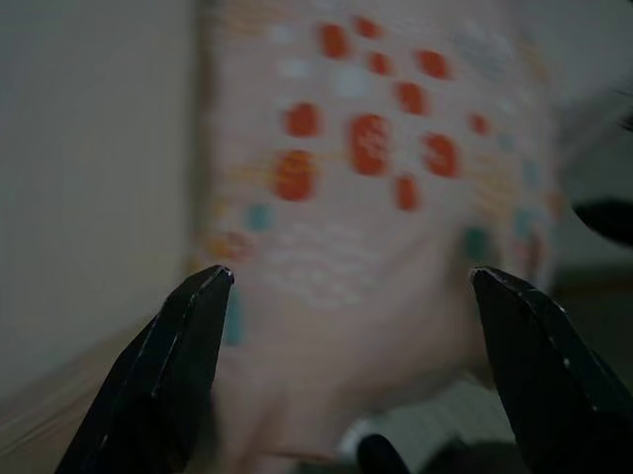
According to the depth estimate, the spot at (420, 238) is 29 cm from the camera.
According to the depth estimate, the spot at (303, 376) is 24 cm from the camera.
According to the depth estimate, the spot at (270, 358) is 24 cm from the camera.
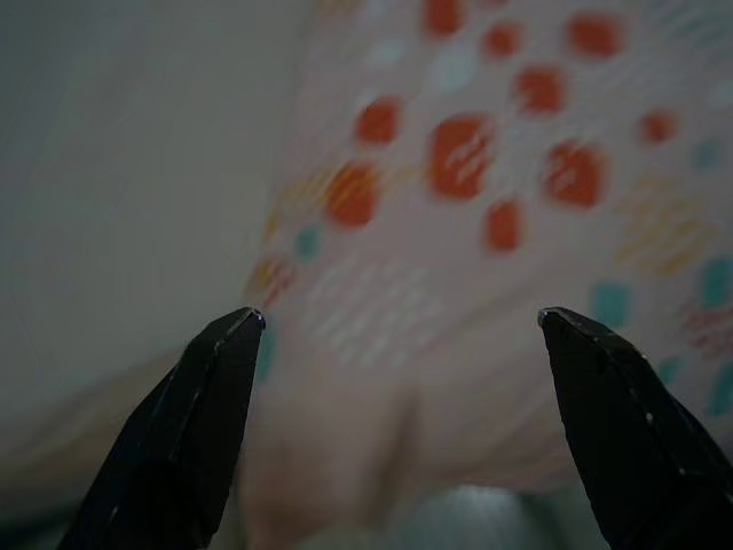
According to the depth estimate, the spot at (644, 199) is 25 cm from the camera.
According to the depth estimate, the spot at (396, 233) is 25 cm from the camera.
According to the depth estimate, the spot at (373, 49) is 28 cm from the camera.
